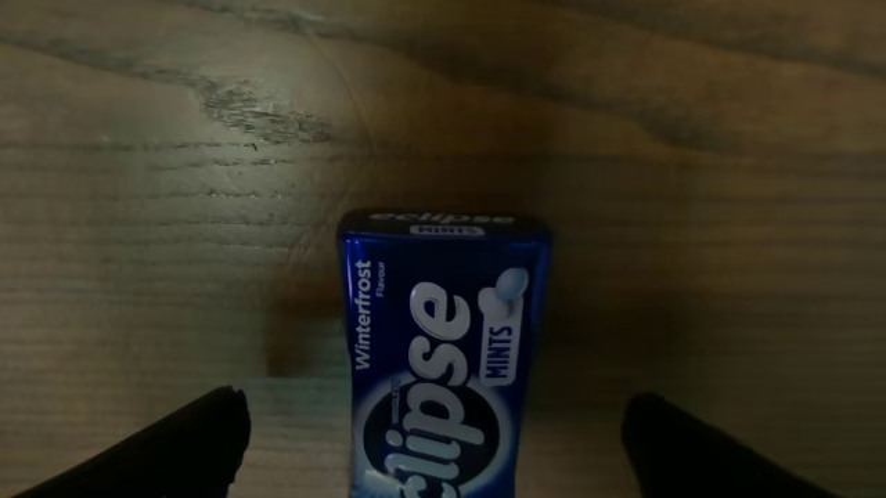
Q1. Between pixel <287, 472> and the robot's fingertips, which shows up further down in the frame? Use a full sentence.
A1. In the frame, pixel <287, 472> appears further down.

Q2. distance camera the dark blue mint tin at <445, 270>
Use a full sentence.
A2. The distance from the camera to the dark blue mint tin at <445, 270> is 0.082m.

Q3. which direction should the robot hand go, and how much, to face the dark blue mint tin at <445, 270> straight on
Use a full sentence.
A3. Pointing the fingers straight at the dark blue mint tin at <445, 270> calls for a shift of 0.001m right and 0.032m up.

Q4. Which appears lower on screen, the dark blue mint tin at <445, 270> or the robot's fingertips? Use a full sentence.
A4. In the frame, the robot's fingertips appear lower than the dark blue mint tin at <445, 270>.

